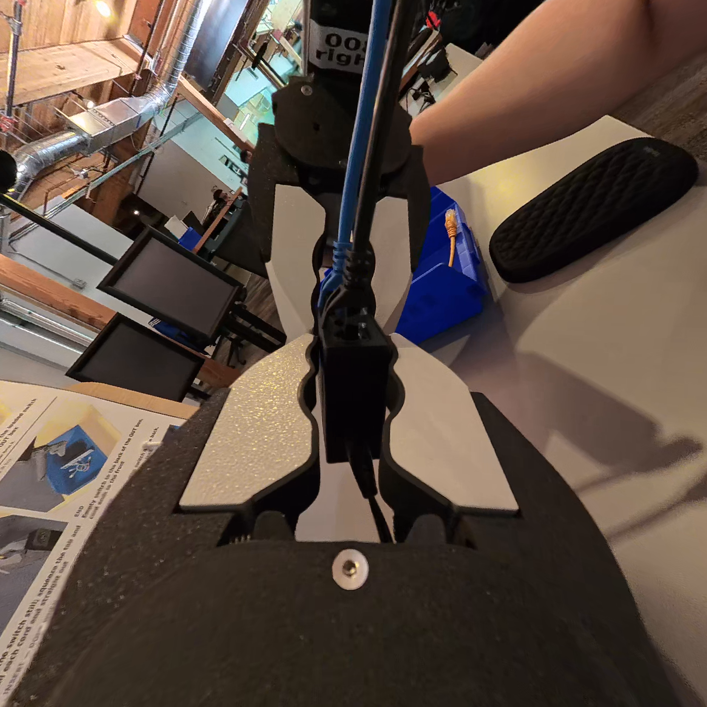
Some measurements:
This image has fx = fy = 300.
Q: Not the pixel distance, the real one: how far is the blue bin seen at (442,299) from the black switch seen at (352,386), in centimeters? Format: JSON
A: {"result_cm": 28.8}
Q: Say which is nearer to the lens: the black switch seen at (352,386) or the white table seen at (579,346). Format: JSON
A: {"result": "black switch"}
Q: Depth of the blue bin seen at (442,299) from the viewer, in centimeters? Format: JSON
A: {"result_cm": 36.7}
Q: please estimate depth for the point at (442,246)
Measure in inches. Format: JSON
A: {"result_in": 20.4}
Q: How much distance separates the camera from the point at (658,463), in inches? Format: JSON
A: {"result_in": 7.9}
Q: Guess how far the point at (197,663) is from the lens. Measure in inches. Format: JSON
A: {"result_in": 1.6}
